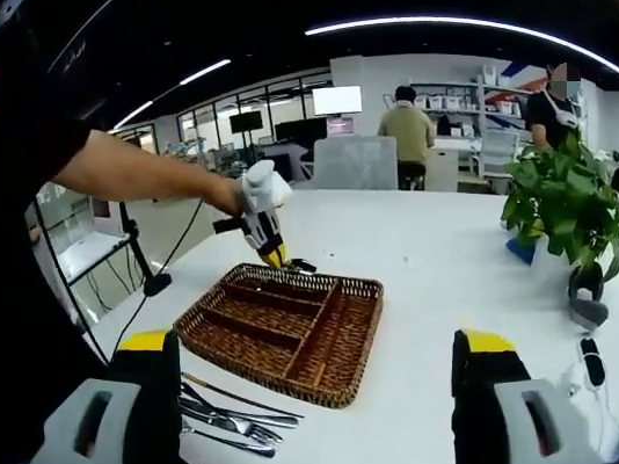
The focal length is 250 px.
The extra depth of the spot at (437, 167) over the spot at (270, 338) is 2.21 m.
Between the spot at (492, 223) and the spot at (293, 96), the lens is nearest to the spot at (492, 223).
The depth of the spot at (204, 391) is 0.31 m.
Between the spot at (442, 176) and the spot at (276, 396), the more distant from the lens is the spot at (442, 176).
